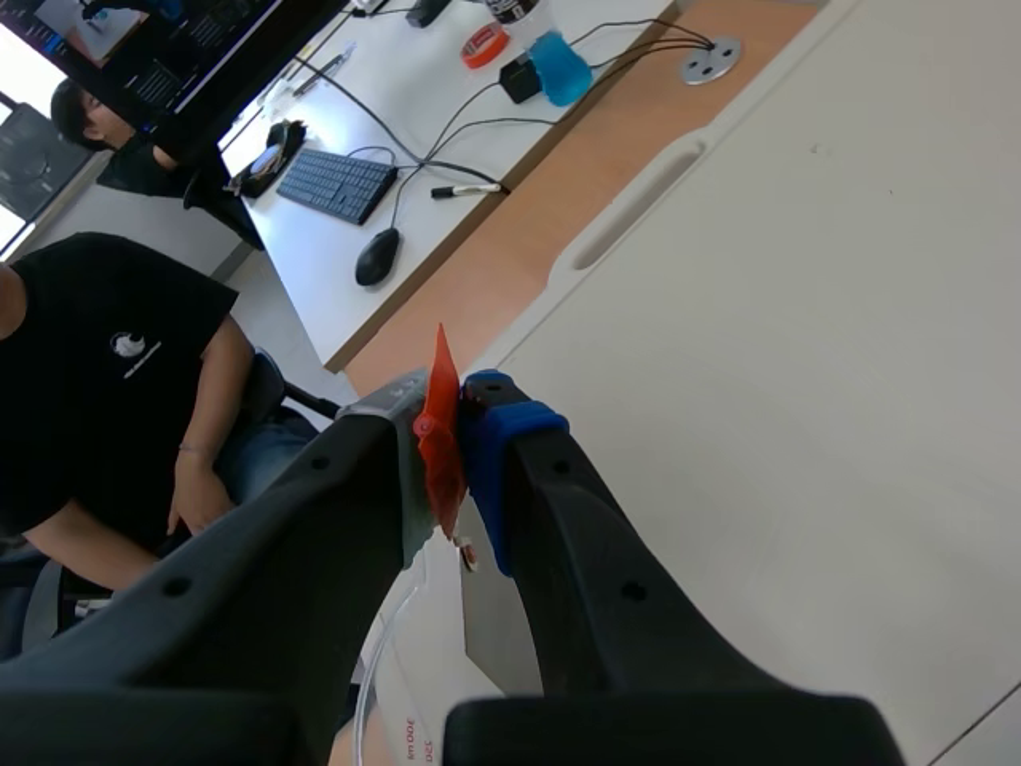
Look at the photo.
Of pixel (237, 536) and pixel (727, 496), pixel (237, 536) is higher.
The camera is 25.2 centimetres above the table.
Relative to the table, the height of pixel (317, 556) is 19.6 centimetres.
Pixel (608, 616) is 19.2 centimetres above the table.
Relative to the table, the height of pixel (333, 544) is 19.3 centimetres.
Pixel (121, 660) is 21.9 centimetres above the table.
